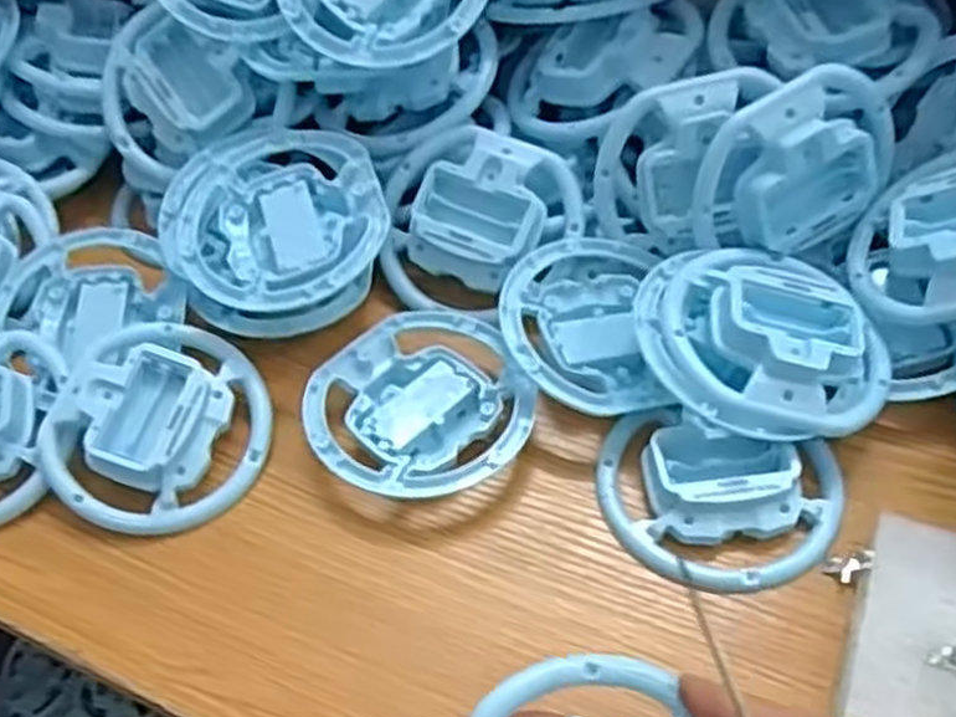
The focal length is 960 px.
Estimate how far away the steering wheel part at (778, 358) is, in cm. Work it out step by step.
Edge pixels: (638, 345), (885, 347)
Actual span ≈ 10.9 cm
Span in the image = √((885 − 638)² + (347 − 345)²) = 247 px
Depth = focal length × actual span / span in the image = 960 × 10.9 / 247 = 42.4 cm
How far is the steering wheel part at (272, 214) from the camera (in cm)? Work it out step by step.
Edge pixels: (157, 226), (389, 226)
Actual span ≈ 11.5 cm
Span in the image = 389 − 157 = 232 px
Depth = focal length × actual span / span in the image = 960 × 11.5 / 232 = 47.6 cm
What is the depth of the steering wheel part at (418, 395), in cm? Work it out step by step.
Edge pixels: (300, 407), (537, 407)
Actual span ≈ 11.0 cm
Span in the image = 537 − 300 = 237 px
Depth = focal length × actual span / span in the image = 960 × 11.0 / 237 = 44.6 cm
